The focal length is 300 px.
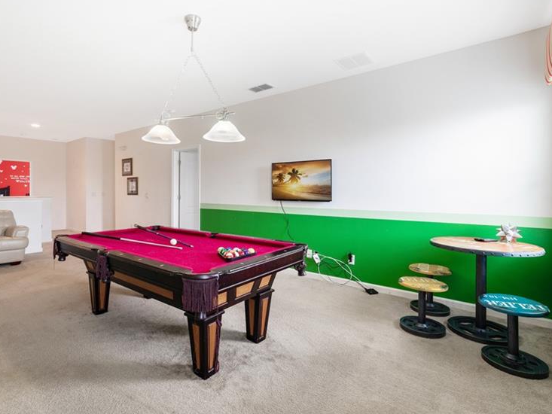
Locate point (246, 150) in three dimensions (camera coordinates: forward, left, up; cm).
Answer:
(494, 51, 94)

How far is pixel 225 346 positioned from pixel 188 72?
3.09 m

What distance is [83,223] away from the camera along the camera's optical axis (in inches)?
295

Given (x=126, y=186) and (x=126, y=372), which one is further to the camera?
(x=126, y=186)

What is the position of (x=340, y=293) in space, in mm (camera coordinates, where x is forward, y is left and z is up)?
(3798, -734, -1011)

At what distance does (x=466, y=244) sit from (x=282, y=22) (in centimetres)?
246

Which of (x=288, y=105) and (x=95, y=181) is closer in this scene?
(x=288, y=105)

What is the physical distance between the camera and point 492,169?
125 inches

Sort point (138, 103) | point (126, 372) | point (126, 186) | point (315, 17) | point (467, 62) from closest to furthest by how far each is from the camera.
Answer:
point (126, 372)
point (315, 17)
point (467, 62)
point (138, 103)
point (126, 186)

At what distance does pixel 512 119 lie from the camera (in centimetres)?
306

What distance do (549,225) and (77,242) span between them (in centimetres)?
419

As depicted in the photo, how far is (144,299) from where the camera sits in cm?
331

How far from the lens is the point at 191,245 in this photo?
8.87 feet

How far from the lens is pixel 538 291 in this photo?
306 cm

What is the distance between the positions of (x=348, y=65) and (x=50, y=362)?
3952 millimetres

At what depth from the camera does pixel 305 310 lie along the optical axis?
324 cm

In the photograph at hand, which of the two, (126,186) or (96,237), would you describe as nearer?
(96,237)

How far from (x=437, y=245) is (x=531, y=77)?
180 cm

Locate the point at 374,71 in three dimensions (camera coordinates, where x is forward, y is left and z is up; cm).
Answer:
(373, -117, 166)

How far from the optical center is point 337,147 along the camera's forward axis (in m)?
4.07

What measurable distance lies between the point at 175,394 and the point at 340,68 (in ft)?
11.8

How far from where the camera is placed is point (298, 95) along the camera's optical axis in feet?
14.3

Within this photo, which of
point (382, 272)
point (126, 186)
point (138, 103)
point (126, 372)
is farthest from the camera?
point (126, 186)
